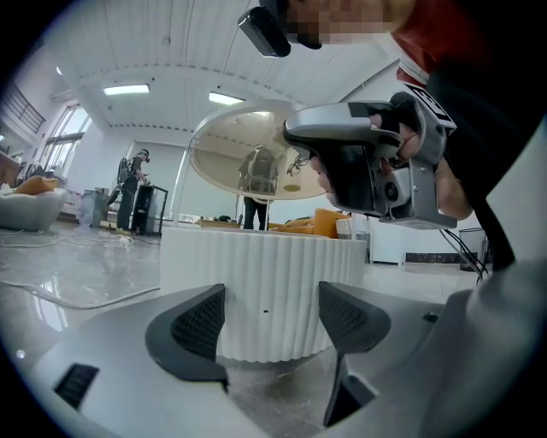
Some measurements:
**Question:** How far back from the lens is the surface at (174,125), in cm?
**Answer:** 266.7 cm

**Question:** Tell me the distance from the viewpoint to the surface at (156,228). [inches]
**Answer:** 89.4 in

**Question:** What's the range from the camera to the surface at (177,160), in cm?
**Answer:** 296.7 cm

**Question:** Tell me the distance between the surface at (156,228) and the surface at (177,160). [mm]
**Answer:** 2004 mm

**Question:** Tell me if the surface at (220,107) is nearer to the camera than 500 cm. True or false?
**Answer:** true

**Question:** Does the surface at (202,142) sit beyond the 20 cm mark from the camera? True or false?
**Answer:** true

